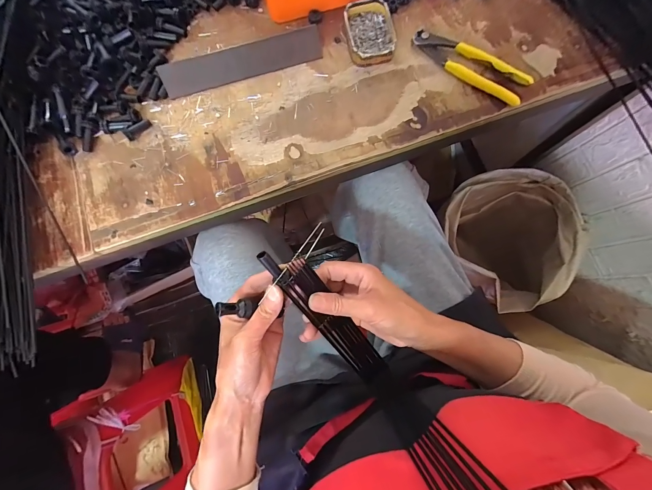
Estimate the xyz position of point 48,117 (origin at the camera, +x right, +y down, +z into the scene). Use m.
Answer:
(-0.363, -0.166, 0.369)

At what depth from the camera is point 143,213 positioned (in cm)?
36.2

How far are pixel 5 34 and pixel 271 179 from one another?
1.176ft

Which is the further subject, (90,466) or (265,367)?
(90,466)

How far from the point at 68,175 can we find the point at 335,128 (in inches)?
14.11

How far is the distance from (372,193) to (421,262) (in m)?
0.124

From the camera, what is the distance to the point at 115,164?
37.2 cm

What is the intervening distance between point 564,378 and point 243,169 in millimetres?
447

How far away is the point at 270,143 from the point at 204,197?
112 millimetres

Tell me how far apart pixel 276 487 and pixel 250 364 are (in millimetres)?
246

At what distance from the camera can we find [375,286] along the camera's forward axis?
0.286m

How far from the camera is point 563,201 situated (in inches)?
25.52

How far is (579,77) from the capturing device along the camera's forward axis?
35.9 centimetres

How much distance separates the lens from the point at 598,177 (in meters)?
0.595

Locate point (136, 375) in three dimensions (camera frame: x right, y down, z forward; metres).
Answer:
(-0.564, 0.388, 0.839)

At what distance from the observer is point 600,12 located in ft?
1.234

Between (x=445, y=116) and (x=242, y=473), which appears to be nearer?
(x=242, y=473)

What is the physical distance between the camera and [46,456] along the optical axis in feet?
1.742

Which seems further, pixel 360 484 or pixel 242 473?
pixel 242 473

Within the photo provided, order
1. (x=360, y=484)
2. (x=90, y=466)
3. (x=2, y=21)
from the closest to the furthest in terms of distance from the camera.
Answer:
(x=360, y=484) → (x=2, y=21) → (x=90, y=466)

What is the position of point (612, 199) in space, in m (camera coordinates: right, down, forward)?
(0.592, -0.093, 0.583)

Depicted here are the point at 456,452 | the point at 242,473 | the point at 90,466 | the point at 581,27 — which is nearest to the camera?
the point at 456,452

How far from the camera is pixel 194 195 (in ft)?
1.196
